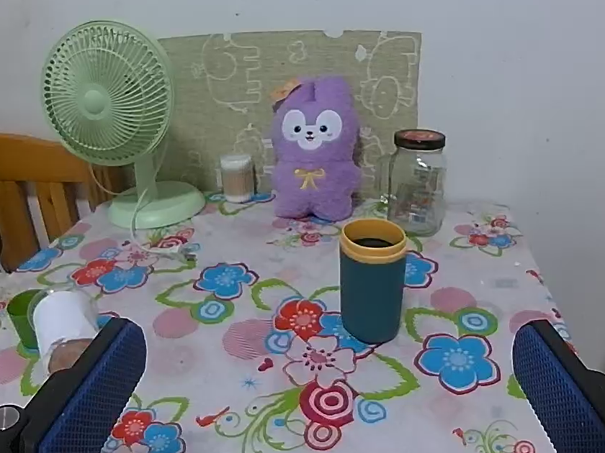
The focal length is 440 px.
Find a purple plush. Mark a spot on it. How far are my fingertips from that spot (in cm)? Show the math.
Where the fingertips would meet: pixel (332, 318), depth: about 12.9 cm
Purple plush: pixel (317, 123), depth: about 66.9 cm
Ahead = object depth - fingertip depth = 66.9 - 12.9 = 54.0 cm
Right of the fingertips: about -1.8 cm
Down from the fingertips: about -14.8 cm
Straight-line distance = sqrt(ahead^2 + right^2 + down^2) = sqrt(54.0^2 + (-1.8)^2 + (-14.8)^2) = 56.0 cm
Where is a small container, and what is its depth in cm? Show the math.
Location: (417, 168)
Edge pixels: (414, 234), (416, 129)
Apparent size = sqrt((416 - 414)^2 + (234 - 129)^2) = 105 px
True size: about 14.9 cm
Depth = focal length * true size / apparent size = 440 * 14.9 / 105 = 62.4 cm
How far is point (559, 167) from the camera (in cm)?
70.8
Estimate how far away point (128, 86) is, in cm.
55.2
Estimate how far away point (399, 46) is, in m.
0.682
